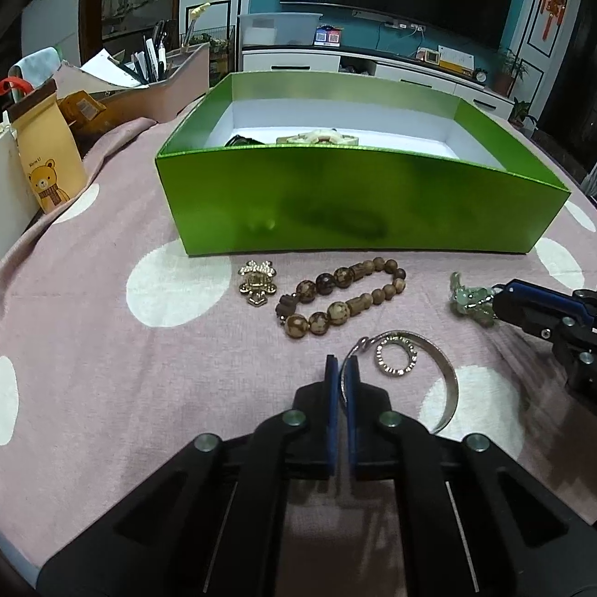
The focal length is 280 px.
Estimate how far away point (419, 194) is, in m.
0.15
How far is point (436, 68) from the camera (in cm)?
141.1
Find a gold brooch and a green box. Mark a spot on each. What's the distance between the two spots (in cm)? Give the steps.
Gold brooch: pixel (256, 284), depth ≈ 14.8 cm
Green box: pixel (259, 198), depth ≈ 13.7 cm
Gap across the image ≈ 4.5 cm
Depth gap = 14.8 - 13.7 = 1.1 cm
Distance = sqrt(gap across the image^2 + depth gap^2) = sqrt(4.5^2 + 1.1^2) = 4.6 cm
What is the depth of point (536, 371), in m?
0.15
